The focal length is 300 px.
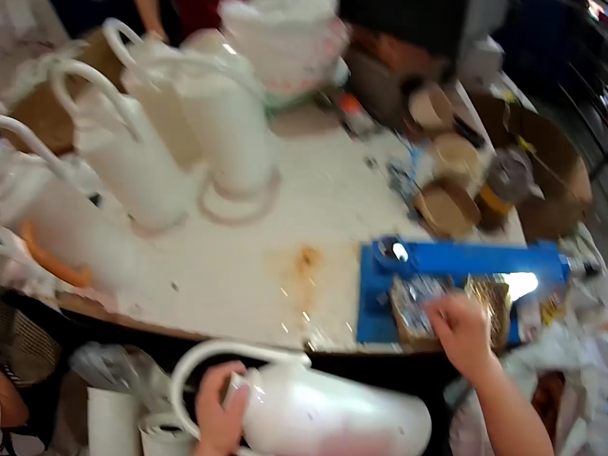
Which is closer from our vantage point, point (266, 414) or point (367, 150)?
point (266, 414)

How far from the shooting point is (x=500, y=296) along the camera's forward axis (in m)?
0.482

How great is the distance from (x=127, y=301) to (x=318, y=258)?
438 mm

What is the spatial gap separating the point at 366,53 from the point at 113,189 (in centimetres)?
69.6

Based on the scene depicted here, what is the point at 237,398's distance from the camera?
1.145ft

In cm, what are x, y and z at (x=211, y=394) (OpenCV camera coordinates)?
(-12.4, 23.2, 35.0)

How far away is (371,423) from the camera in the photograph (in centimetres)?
36.5

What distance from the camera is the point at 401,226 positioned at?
2.058 feet

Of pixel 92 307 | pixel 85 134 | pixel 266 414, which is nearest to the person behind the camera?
pixel 266 414

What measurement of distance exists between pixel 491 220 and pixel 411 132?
1.009 ft

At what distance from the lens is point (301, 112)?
825 millimetres

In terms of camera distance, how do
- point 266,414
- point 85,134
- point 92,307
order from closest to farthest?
point 266,414 < point 85,134 < point 92,307

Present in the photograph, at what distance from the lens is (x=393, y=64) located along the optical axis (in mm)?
617

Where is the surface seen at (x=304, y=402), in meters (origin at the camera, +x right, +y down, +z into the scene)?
(0.004, 0.240, 0.359)

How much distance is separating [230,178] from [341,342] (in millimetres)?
453

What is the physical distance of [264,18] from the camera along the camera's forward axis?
0.503 meters

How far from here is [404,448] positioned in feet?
1.198

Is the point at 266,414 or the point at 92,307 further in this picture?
the point at 92,307

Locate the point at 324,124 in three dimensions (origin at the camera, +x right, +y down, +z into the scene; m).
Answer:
(0.060, -0.287, 0.786)

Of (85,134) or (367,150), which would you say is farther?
(367,150)

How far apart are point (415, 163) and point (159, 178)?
2.025 ft

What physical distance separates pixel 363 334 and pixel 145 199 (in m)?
0.545

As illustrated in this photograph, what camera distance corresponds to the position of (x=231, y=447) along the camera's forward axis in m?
0.320
